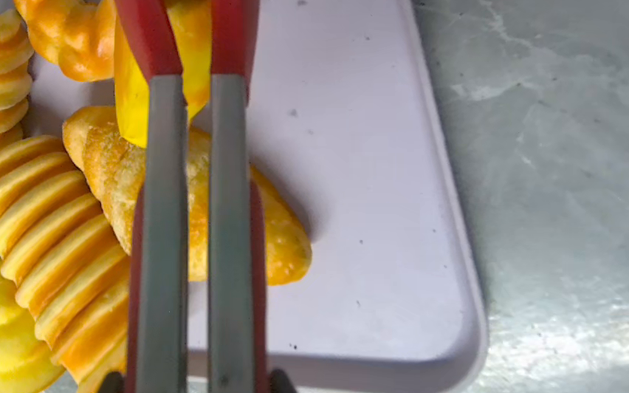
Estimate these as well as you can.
The z-distance from the camera to the point at [246, 224] is 87 millimeters.
The point at [26, 160] appears at a camera distance of 248 millimeters.
Seen from the camera, the point at [364, 300] lies at a depth of 239 millimeters.
From the viewpoint of this photo, the point at [287, 241] is 218 millimeters away.
Seen from the camera, the point at [325, 238] lies further off than the point at [243, 193] by about 148 millimeters.
